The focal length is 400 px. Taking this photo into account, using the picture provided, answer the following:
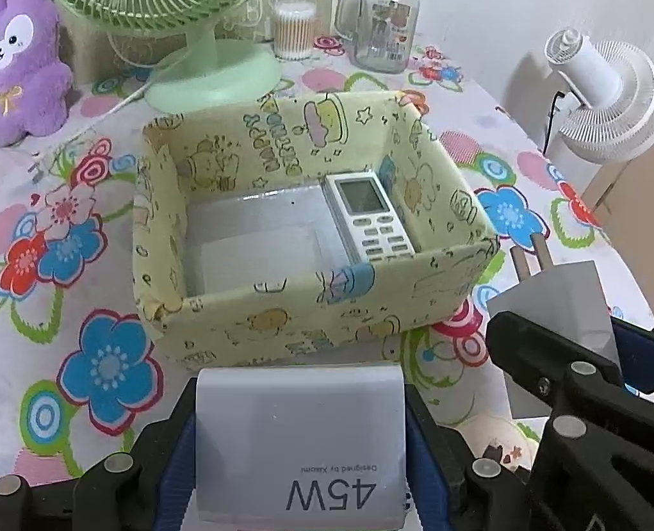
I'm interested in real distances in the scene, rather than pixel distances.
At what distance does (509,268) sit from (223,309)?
255mm

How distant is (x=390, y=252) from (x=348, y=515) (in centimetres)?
21.4

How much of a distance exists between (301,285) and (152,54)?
49.3 cm

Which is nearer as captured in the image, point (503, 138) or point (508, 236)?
point (508, 236)

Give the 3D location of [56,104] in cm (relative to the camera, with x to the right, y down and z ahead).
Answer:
(-33.0, -20.7, 37.3)

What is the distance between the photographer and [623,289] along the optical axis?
32.3 centimetres

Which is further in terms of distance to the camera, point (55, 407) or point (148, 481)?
point (55, 407)

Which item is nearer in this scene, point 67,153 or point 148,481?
point 148,481

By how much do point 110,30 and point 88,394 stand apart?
0.329 metres

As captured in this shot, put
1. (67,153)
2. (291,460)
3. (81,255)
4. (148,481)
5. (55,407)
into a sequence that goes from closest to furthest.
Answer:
(148,481) → (291,460) → (55,407) → (81,255) → (67,153)

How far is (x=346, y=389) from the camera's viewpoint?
9.7 centimetres

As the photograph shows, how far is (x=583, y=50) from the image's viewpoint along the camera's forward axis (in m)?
0.512

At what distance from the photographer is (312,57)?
497mm

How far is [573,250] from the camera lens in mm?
342

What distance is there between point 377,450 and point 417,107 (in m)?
0.436

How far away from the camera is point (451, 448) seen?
0.081 metres

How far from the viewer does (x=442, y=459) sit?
0.254 ft

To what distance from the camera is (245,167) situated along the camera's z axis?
0.297 metres

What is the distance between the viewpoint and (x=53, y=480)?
194 millimetres

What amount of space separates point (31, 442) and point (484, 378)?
33.9 cm

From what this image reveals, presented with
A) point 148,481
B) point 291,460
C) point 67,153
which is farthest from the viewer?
point 67,153

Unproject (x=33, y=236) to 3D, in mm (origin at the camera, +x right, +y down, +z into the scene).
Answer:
(-282, -32, 303)

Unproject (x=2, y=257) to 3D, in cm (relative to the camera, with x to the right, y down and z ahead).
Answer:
(-31.4, -1.3, 28.7)
